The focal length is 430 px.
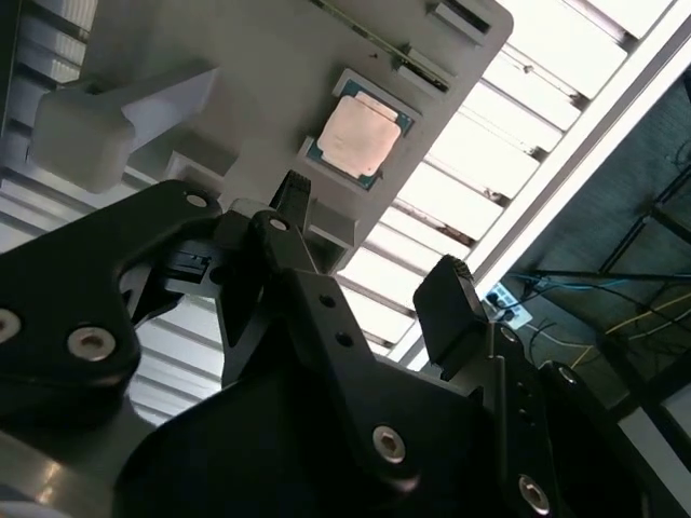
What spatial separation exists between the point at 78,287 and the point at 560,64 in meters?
0.293

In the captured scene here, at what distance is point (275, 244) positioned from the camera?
10.4cm

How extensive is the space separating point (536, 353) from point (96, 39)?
58.72 inches

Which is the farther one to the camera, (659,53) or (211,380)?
(211,380)

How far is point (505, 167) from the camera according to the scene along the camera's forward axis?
0.297 metres

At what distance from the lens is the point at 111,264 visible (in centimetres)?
7.6

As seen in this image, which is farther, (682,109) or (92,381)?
(682,109)

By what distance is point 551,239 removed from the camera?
1.218 meters

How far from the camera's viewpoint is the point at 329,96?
270 millimetres

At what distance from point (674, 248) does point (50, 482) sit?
1511mm

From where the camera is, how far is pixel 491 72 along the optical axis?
0.878 ft

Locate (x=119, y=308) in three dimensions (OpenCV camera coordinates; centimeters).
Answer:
(-3.6, 0.8, 6.9)

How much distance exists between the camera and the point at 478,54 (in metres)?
0.255

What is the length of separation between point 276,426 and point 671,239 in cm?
145.9

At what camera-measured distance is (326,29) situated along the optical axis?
0.252 m

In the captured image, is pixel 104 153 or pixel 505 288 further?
pixel 505 288

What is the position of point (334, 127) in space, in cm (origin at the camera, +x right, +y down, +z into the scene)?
(-0.6, -7.9, 26.5)
